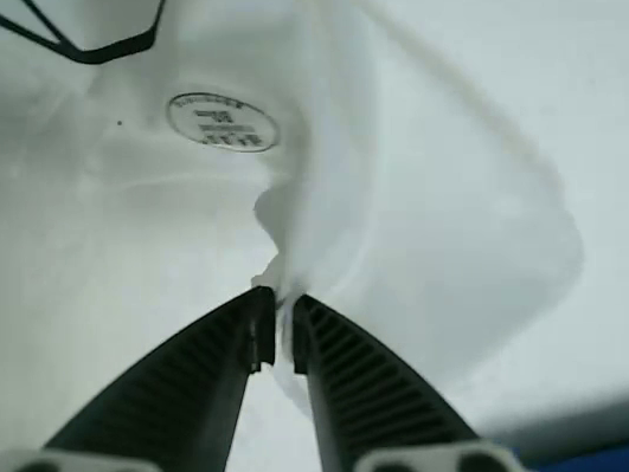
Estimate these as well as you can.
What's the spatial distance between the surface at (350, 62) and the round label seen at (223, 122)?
1.8 inches
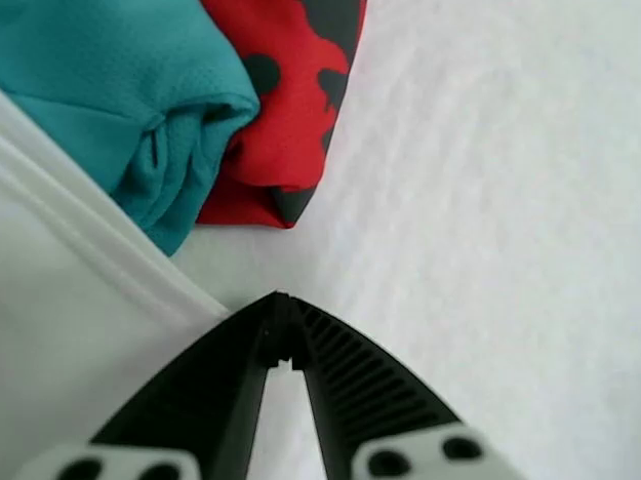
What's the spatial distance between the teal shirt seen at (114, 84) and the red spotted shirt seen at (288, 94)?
1.5 inches
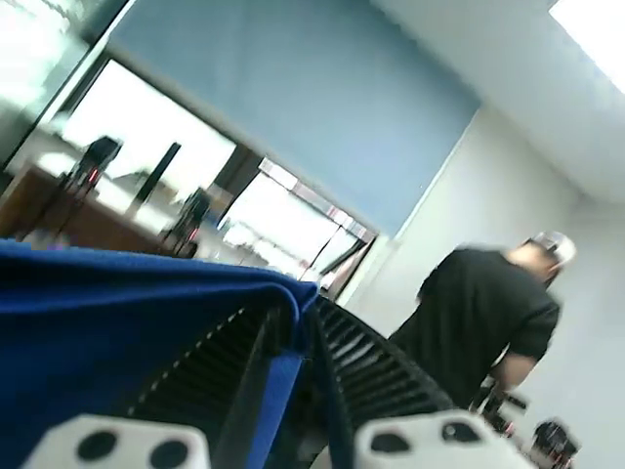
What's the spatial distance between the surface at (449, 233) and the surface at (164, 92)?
85.6 inches
